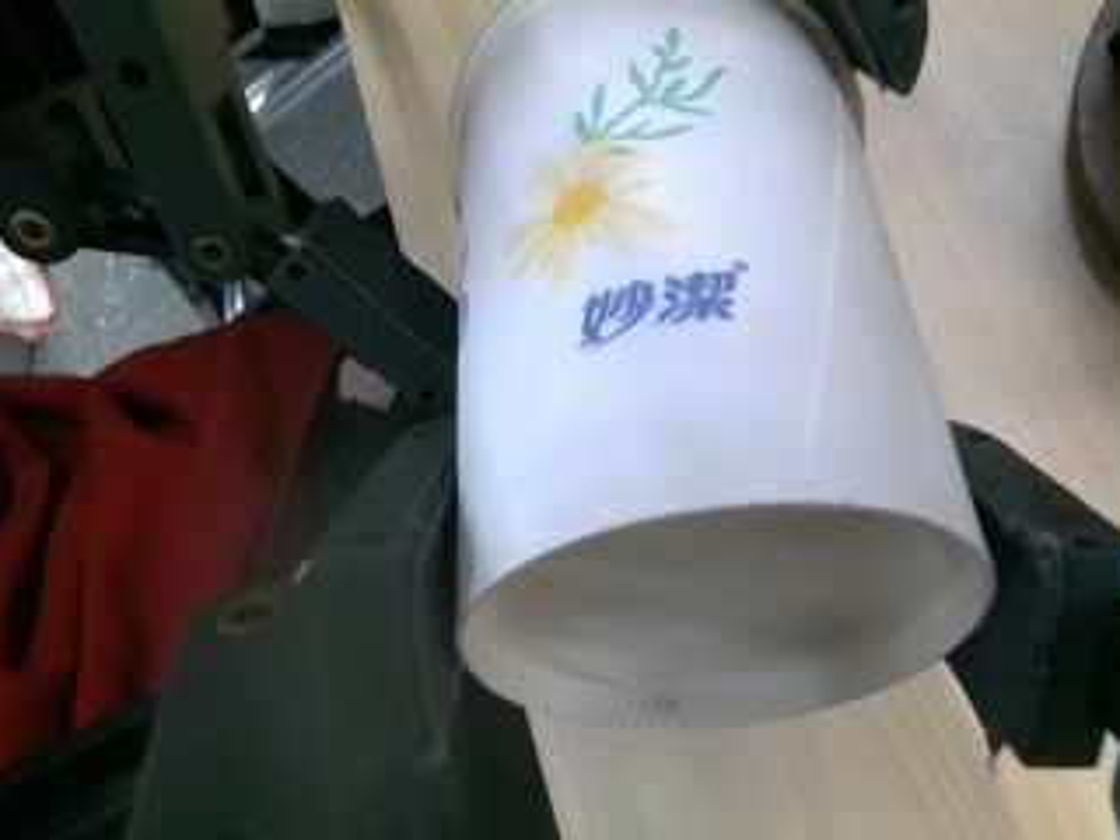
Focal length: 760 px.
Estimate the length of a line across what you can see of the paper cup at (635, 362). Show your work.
Actual span ≈ 4.3 cm
Opposite edges: (463, 365), (921, 359)
Span in pixels = sqrt((921 - 463)^2 + (365 - 359)^2) = 458 px
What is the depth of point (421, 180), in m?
0.228
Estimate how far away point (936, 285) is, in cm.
16.2
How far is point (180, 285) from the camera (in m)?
1.214
